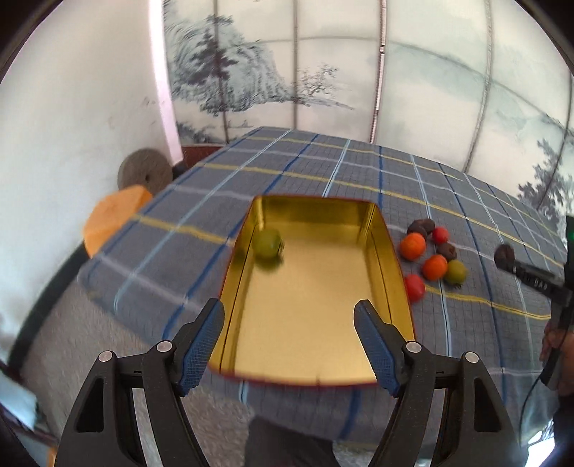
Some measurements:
- the gold tin located at [380, 252] to the point at [341, 336] straight line (centimetres): 12.2
- additional distance the plaid-covered table located at [323, 172] beyond the gold tin located at [380, 252] (centimetres): 18.7
- the grey disc located at [144, 172] farther than the point at [271, 63] by (centimetres): 35.3
- depth to the orange seat located at [115, 216] (centimetres): 63.3
- the point at [155, 308] depth value (centimetres): 22.5
- camera-to-point at [201, 245] distance (centimetres): 30.1
- the point at [192, 305] distance from viewpoint (centimetres): 23.2
